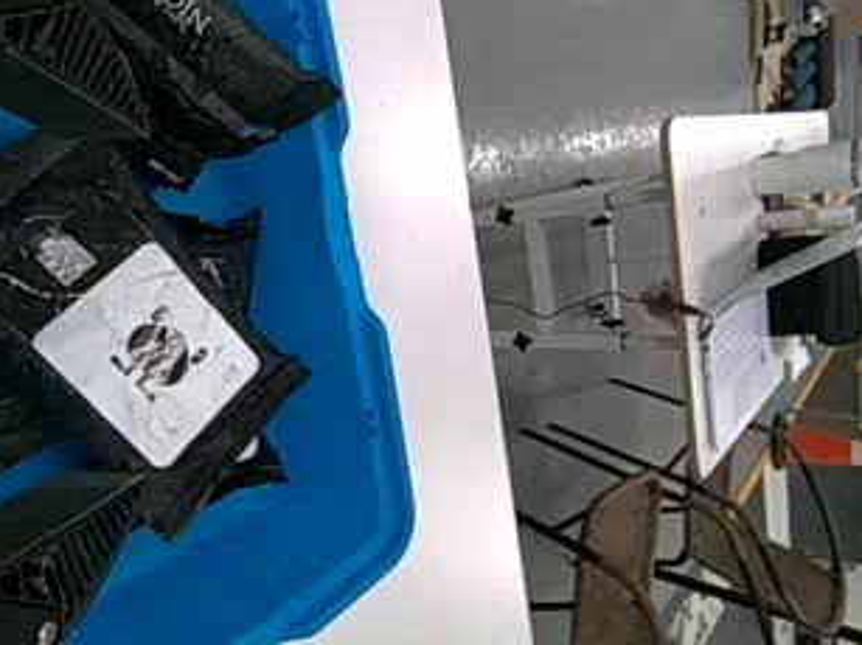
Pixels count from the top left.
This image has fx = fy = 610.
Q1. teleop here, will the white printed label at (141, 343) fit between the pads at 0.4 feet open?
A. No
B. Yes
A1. B.

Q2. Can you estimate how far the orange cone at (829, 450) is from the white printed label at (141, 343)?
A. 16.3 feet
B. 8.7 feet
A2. A.

